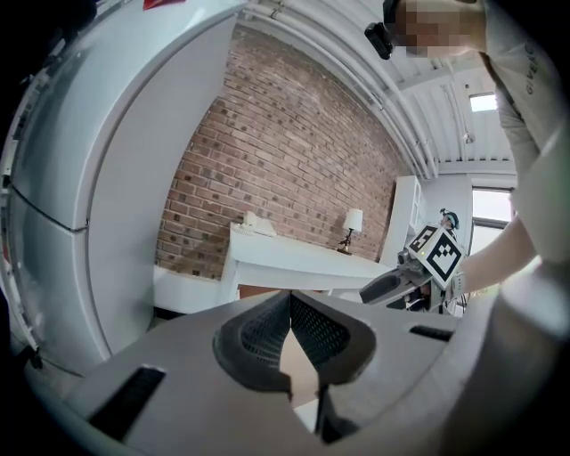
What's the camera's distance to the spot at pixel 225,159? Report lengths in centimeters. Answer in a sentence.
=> The distance between the lens and the spot at pixel 225,159 is 70.1 centimeters.
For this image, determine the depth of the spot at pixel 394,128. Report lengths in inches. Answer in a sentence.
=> Relative to the camera, the spot at pixel 394,128 sits at a depth of 50.8 inches.
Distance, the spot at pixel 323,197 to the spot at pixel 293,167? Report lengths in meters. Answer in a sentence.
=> As the crow flies, the spot at pixel 323,197 to the spot at pixel 293,167 is 0.336 meters.
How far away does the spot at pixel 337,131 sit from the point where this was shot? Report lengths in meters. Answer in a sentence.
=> From the lens, the spot at pixel 337,131 is about 1.020 meters away.
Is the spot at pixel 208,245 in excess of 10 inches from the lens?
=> yes
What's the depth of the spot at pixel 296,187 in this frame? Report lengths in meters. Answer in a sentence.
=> Measured from the camera, the spot at pixel 296,187 is 0.921 meters away.
